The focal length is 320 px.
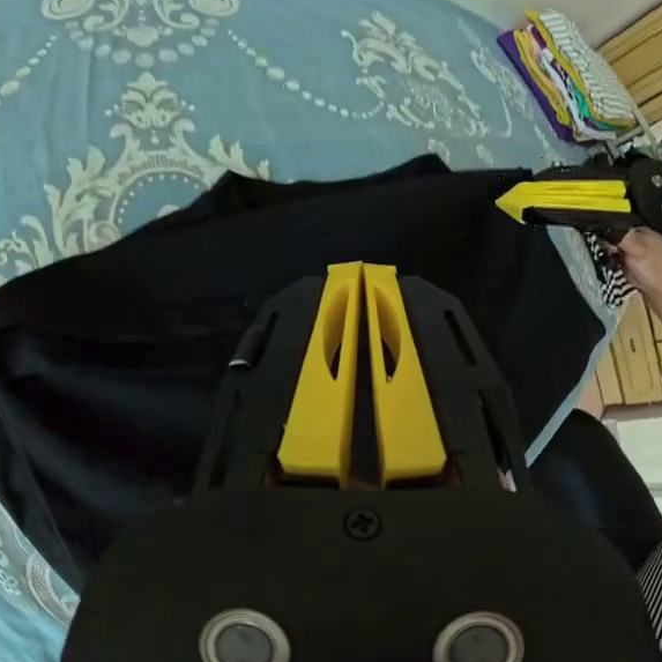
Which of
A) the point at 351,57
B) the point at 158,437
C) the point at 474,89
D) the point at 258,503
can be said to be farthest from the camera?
the point at 474,89

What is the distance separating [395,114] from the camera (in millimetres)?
335

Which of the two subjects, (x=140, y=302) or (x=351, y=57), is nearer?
(x=140, y=302)

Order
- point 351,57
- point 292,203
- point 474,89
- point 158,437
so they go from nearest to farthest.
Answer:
point 158,437 → point 292,203 → point 351,57 → point 474,89

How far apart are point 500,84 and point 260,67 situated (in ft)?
1.998

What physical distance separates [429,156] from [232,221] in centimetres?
24.7

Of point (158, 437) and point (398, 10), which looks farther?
point (398, 10)

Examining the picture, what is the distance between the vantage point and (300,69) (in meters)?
0.282

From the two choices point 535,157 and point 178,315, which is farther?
point 535,157

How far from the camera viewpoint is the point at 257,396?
7.9cm

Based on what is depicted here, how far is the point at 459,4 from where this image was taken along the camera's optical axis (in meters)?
0.584

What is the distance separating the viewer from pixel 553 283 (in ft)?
1.292

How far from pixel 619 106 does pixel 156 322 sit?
1.174 metres

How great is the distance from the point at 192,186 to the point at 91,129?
0.102 m

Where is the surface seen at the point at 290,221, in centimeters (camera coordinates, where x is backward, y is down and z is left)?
(-23.5, -8.2, 3.2)

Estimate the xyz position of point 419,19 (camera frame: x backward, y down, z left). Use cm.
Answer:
(-44.0, -62.5, -16.9)

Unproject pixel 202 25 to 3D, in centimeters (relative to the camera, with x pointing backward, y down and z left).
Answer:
(-23.3, -31.6, 15.1)

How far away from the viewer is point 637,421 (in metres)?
1.288

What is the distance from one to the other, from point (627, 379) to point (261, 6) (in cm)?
218.5

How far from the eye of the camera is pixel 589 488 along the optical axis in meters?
0.325

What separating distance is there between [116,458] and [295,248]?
18.5cm

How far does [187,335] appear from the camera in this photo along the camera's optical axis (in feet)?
0.646

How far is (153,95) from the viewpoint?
0.207 m
